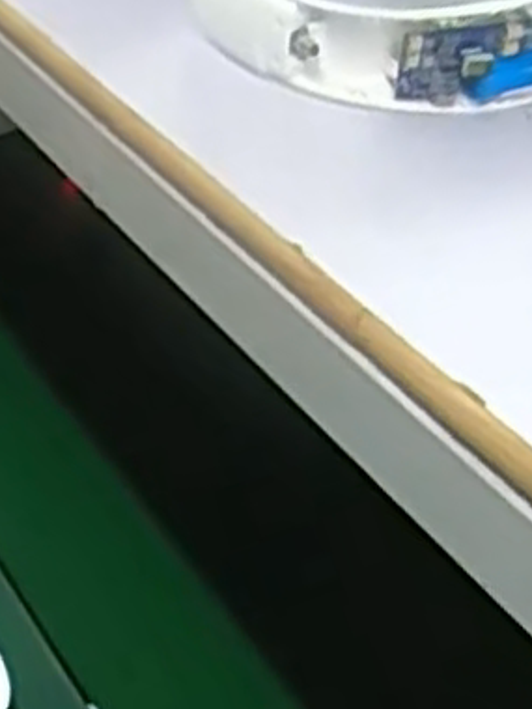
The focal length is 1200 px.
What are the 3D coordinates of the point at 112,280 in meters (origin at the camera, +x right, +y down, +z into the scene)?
(-0.160, -0.076, 1.248)

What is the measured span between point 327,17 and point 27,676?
21.42 inches

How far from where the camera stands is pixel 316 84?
0.571 metres

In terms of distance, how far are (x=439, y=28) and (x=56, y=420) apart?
669 millimetres

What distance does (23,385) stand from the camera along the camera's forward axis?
3.792 ft

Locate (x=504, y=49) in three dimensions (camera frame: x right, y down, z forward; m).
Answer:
(0.103, -0.133, 0.555)

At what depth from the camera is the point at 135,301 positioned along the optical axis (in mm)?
1185

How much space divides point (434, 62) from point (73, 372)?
2.175ft

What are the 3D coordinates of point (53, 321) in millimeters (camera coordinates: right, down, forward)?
(-220, -34, 1232)

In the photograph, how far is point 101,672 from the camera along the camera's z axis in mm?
968

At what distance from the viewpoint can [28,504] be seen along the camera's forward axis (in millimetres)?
1069

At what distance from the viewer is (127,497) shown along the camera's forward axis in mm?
1053

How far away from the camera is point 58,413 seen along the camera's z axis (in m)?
1.125

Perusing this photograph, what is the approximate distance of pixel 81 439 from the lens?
3.618ft

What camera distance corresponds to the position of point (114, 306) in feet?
3.922
